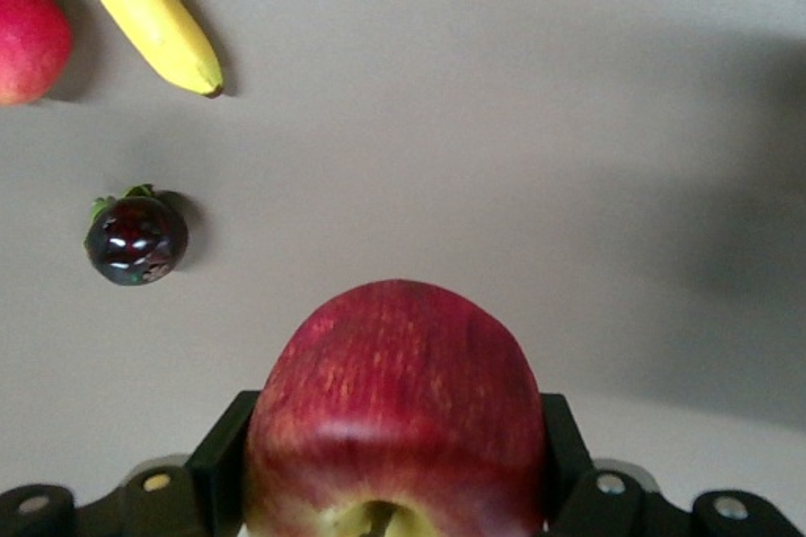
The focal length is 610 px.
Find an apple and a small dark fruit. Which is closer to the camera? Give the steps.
Apple: pixel (396, 437), depth: about 11.4 cm
Small dark fruit: pixel (139, 236), depth: about 38.4 cm
Comparison: 11.4 < 38.4
Answer: apple
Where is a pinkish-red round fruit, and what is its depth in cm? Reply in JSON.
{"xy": [2, 40], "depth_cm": 33.0}
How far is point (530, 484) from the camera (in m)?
0.120
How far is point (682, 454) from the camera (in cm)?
46.2
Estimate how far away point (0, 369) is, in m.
0.489
